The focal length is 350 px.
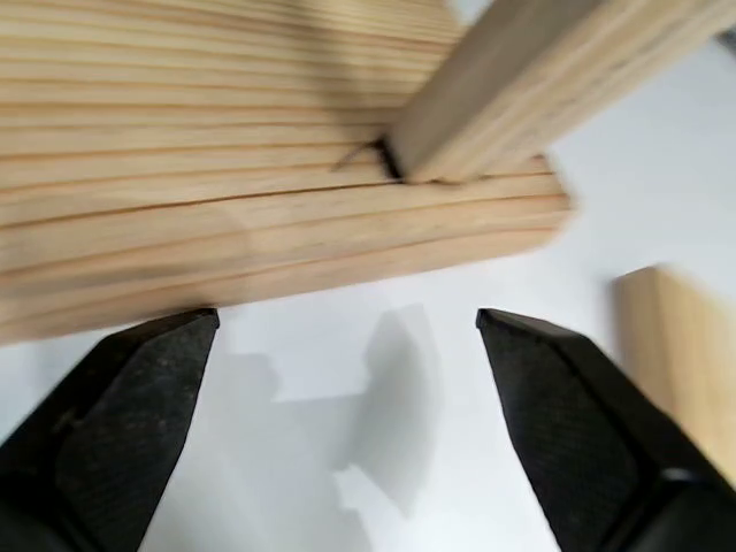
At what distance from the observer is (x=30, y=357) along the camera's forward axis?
3.49 inches

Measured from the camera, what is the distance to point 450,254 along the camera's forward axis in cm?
12.7

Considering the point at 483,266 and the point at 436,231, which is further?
the point at 483,266

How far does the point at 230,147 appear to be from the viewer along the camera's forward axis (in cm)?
9.5

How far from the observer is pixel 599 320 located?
0.148m

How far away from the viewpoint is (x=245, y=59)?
0.363 feet

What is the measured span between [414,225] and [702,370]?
0.135 meters

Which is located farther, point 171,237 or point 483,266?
point 483,266

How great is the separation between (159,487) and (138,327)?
3.3 cm

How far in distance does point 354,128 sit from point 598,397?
9.8cm

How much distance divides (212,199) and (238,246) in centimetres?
1.4

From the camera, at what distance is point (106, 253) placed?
0.077 metres

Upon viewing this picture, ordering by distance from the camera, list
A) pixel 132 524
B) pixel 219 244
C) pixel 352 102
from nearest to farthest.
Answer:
pixel 132 524
pixel 219 244
pixel 352 102

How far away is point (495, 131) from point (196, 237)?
8.0 centimetres

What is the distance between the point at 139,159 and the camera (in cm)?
8.6

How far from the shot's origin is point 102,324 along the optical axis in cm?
9.5

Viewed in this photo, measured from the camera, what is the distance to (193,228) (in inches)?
3.30

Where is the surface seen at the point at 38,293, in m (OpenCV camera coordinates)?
(-0.072, -0.001, 0.077)

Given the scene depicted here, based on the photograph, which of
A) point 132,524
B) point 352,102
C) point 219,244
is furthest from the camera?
point 352,102

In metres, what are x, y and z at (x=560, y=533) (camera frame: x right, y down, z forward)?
(0.037, 0.044, 0.064)

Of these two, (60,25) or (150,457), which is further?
(60,25)

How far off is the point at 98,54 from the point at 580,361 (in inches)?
5.50

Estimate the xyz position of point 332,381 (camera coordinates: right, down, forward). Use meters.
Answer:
(-0.009, 0.026, 0.108)
